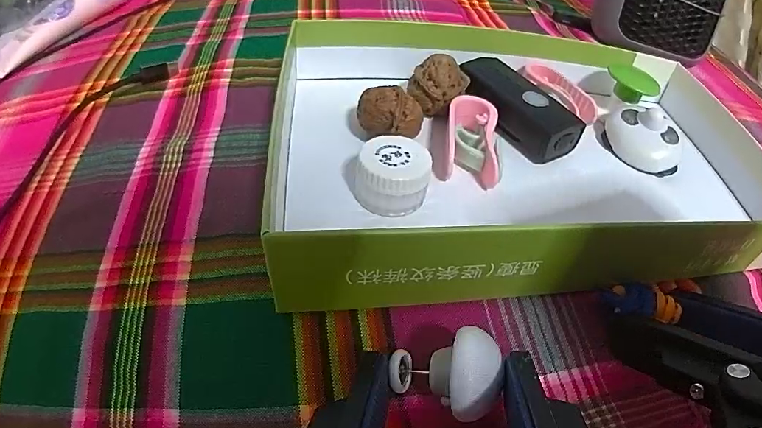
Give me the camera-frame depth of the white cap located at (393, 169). 15.3 centimetres
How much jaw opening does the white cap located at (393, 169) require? 2.6 centimetres
